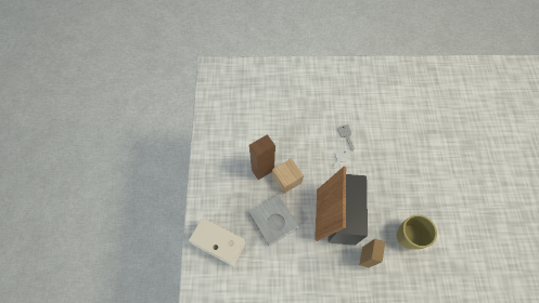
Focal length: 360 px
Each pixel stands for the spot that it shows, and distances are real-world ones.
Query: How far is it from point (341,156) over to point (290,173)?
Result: About 11.0 centimetres
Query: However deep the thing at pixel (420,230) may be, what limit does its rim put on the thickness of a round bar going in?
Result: About 4.5 centimetres
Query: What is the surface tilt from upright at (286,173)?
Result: About 90 deg
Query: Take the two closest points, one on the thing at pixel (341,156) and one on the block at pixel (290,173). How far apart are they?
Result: About 6.2 centimetres
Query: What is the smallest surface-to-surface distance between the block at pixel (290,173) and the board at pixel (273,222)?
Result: About 1.1 centimetres
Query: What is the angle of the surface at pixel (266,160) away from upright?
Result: About 0 deg
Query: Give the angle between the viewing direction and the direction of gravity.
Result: About 24 deg
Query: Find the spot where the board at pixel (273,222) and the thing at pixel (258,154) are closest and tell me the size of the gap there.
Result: About 4.2 centimetres
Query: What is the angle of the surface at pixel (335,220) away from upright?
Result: About 12 deg
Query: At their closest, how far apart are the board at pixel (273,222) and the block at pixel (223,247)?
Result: About 3.0 centimetres
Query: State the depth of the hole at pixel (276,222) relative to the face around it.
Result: About 0.9 centimetres
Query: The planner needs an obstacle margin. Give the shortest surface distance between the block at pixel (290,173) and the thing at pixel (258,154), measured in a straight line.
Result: About 0.7 centimetres
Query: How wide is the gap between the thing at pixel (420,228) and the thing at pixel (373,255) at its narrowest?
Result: About 4.1 centimetres
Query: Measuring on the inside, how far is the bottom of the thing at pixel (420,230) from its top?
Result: About 4.5 centimetres
